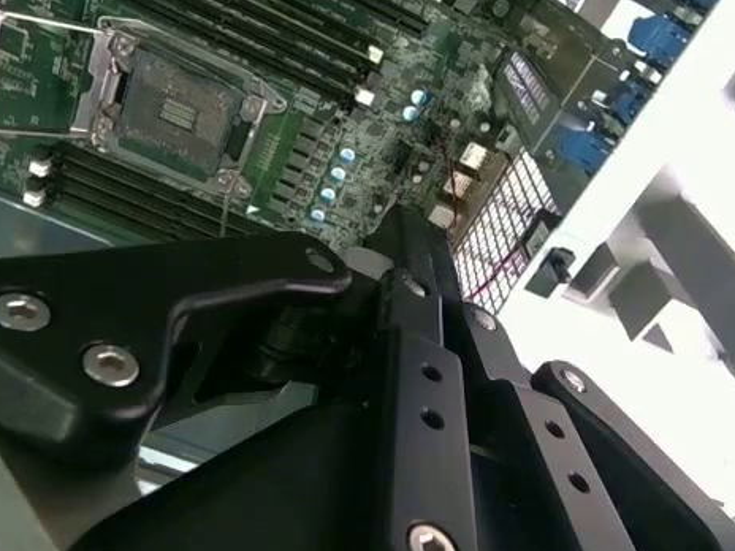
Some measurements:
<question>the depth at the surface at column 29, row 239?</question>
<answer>35.1 cm</answer>
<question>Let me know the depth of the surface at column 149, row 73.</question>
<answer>32.9 cm</answer>
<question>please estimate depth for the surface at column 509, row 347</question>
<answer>12.1 cm</answer>
